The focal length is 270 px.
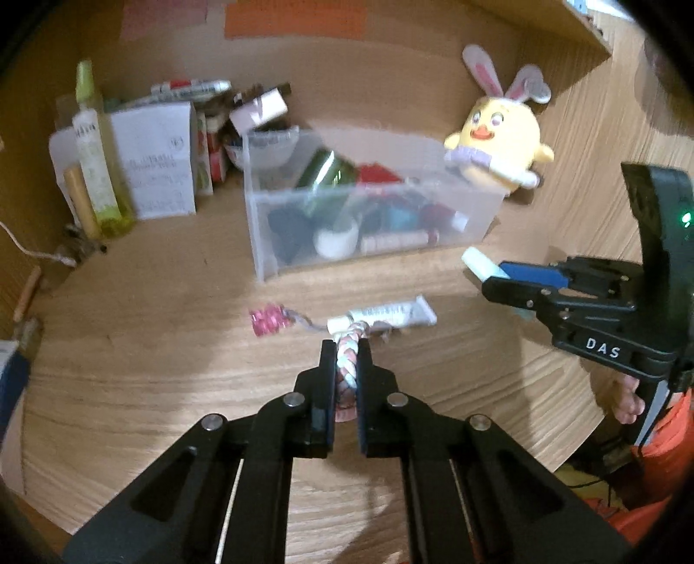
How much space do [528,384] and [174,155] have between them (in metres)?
0.39

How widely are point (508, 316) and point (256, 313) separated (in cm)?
21.5

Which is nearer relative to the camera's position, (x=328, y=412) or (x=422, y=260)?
(x=328, y=412)

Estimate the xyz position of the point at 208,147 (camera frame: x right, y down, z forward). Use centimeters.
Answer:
(-16.8, -16.2, 26.3)

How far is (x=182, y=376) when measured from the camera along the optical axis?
0.14 metres

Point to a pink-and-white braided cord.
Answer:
(346,369)

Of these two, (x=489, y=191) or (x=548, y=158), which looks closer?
(x=489, y=191)

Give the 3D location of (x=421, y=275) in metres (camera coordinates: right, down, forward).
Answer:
(0.068, -0.005, 0.236)

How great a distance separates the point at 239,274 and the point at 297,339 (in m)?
0.08

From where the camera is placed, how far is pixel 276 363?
0.16 meters

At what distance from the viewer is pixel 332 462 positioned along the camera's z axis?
0.12 m

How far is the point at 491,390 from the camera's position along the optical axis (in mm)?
160

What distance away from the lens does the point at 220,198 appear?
297 mm

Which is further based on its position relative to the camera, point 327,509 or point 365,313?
point 365,313

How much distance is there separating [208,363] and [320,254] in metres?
0.12

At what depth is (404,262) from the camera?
24.6 cm

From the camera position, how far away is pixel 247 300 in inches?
7.65

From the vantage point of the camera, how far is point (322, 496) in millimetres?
108
